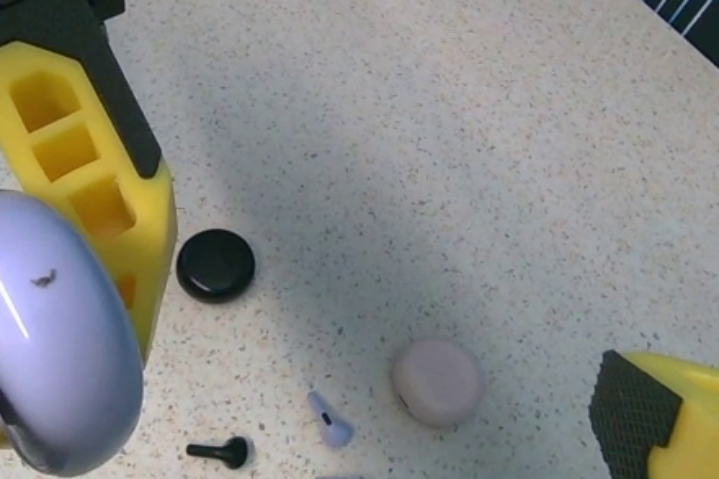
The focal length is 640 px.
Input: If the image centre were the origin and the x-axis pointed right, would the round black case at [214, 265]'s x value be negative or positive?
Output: negative
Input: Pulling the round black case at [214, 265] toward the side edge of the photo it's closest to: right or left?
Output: left
